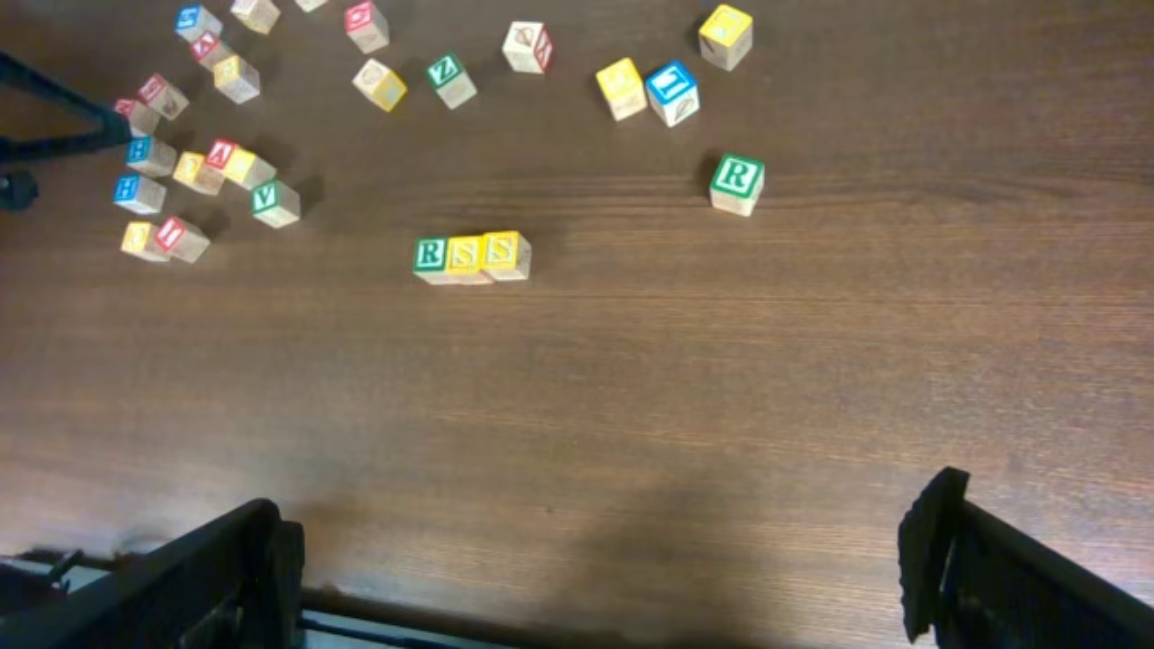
If the image were flipped left-to-right, on which side of the green-faced cube at (740,179) would the plain cube at (274,197) be, left or right?
(A) right
(B) left
=> A
The plain cube at (274,197) lands on which side, left or right, if the image is flipped side-to-side?
(A) left
(B) right
=> B
